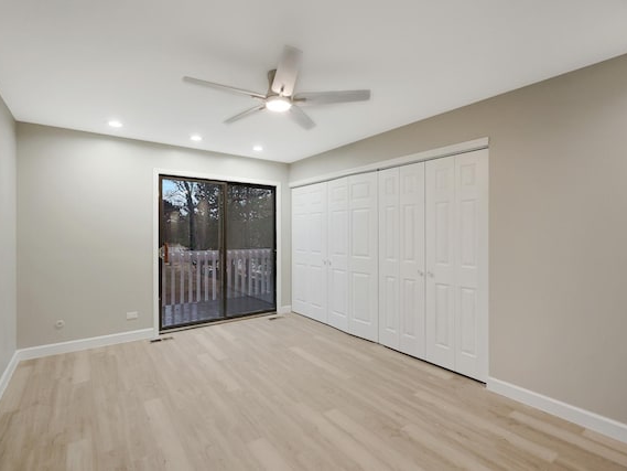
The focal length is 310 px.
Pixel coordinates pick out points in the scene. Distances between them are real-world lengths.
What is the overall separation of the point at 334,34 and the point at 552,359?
9.17 feet

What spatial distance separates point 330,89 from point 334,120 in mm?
690

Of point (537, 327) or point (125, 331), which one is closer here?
point (537, 327)

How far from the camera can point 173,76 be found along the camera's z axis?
233 centimetres

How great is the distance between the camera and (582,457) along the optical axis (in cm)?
193

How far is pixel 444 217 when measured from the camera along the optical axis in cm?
310

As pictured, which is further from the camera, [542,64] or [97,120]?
[97,120]

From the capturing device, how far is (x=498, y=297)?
2712 millimetres

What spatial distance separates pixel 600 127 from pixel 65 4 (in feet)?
11.1

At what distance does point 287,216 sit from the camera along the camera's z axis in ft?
17.1

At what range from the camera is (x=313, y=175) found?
4.74 m

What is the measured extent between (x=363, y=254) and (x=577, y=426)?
7.88 feet

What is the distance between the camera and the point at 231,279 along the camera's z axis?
4.89 meters

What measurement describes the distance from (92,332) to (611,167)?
5099mm

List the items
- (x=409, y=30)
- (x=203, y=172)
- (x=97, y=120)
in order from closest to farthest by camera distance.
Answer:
1. (x=409, y=30)
2. (x=97, y=120)
3. (x=203, y=172)

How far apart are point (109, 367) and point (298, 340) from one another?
2035 millimetres

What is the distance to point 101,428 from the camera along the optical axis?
208 centimetres

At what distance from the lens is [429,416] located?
2304 mm

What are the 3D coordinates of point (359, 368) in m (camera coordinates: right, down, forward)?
(0.46, 1.33, 3.09)

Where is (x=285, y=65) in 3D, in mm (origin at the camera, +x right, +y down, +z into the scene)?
(-178, -1071, 1930)

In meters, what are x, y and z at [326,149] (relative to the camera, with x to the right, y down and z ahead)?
(0.18, -1.23, 4.41)

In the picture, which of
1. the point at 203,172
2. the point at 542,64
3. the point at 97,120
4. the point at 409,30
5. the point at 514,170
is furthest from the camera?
the point at 203,172
